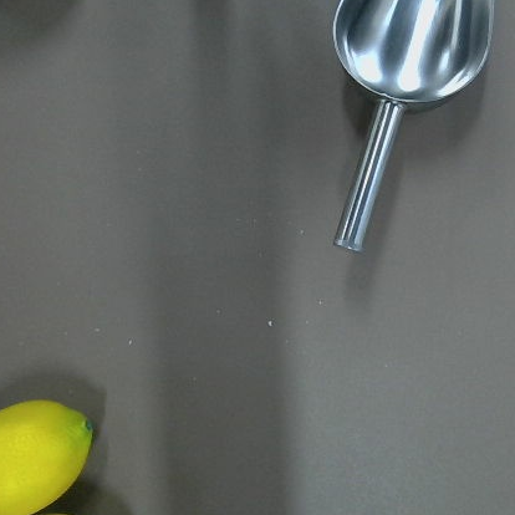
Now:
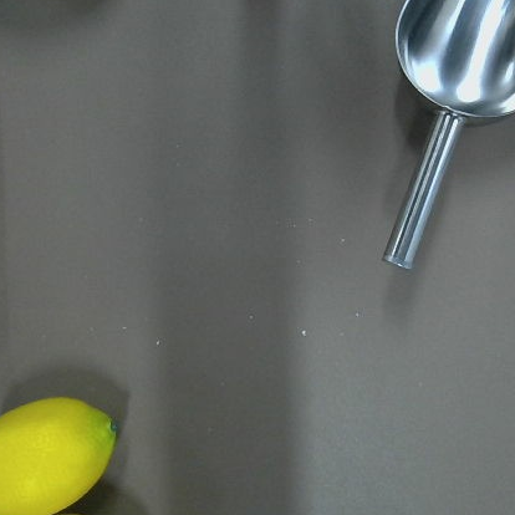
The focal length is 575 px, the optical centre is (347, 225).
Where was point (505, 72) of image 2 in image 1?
[442, 60]
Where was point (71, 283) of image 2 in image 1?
[44, 290]
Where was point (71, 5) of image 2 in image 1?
[30, 26]
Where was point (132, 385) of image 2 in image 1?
[107, 385]
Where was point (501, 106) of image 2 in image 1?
[440, 92]
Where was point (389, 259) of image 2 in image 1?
[339, 243]
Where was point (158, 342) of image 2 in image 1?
[130, 342]
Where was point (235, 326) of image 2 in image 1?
[203, 321]
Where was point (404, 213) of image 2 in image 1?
[352, 198]
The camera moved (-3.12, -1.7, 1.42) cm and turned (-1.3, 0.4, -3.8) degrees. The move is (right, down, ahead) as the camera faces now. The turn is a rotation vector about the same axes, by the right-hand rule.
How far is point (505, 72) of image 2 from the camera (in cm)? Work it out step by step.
Match in image 1: (442, 60)
Lens distortion: small
Corrected for the turn = (442, 60) rotated by (1.3, -0.4, 3.8) degrees = (450, 53)
Shift in x = 450 - 505 = -55 px
Pixels from centre = 450 - 347 = 103 px
Depth = (focal length * move right - pixels from centre * move ahead) / shift = (575 * (-3.12) - 103 * 1.42) / (-55) = (-1794 - 146.26) / (-55) = -1940.26 / (-55) = 35.3 cm
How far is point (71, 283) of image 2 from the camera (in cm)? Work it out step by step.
Match in image 1: (44, 290)
Lens distortion: small
Corrected for the turn = (44, 290) rotated by (1.3, -0.4, 3.8) degrees = (36, 257)
Shift in x = 36 - 71 = -35 px
Pixels from centre = 36 - 347 = -311 px
Depth = (focal length * move right - pixels from centre * move ahead) / shift = (575 * (-3.12) - (-311) * 1.42) / (-35) = (-1794 - (-441.62)) / (-35) = -1352.38 / (-35) = 38.6 cm
